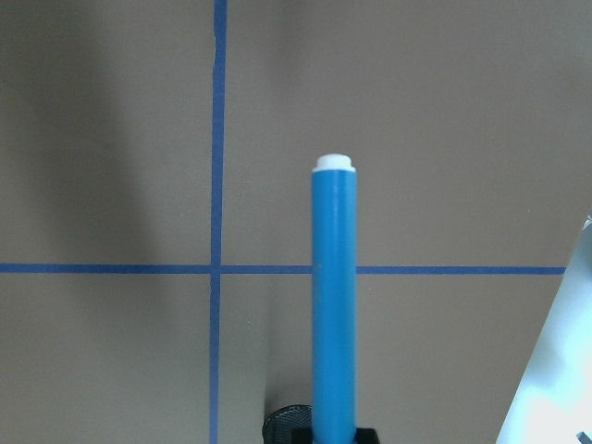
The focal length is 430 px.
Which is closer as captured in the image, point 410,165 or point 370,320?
point 410,165

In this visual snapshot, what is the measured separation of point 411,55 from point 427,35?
0.066ft

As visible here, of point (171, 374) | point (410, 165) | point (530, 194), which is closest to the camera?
point (410, 165)

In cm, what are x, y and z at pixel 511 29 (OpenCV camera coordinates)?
(18.7, -16.6, 36.9)

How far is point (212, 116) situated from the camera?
1.200 ft

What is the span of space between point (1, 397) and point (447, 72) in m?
0.565

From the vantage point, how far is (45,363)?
0.451m

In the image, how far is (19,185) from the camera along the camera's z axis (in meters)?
0.368

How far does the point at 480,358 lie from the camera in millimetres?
539

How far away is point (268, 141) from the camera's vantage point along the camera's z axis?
38.2 cm

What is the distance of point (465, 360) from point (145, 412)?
0.394 meters

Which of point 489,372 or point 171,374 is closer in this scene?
point 171,374

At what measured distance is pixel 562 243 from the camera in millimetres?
479

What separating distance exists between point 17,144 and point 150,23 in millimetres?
151

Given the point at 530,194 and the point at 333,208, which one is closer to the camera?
the point at 333,208

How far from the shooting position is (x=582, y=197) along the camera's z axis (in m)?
0.455

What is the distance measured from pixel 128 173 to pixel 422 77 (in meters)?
0.273

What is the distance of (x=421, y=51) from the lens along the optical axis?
36.8cm

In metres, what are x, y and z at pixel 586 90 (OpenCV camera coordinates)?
(0.276, -0.124, 0.403)

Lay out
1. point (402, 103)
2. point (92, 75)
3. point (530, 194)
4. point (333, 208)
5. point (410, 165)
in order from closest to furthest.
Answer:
point (333, 208)
point (92, 75)
point (402, 103)
point (410, 165)
point (530, 194)

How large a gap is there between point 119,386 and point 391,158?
38.5 cm

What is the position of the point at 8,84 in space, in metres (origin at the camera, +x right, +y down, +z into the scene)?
(-0.226, -0.107, 0.333)

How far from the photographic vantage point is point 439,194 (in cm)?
42.9
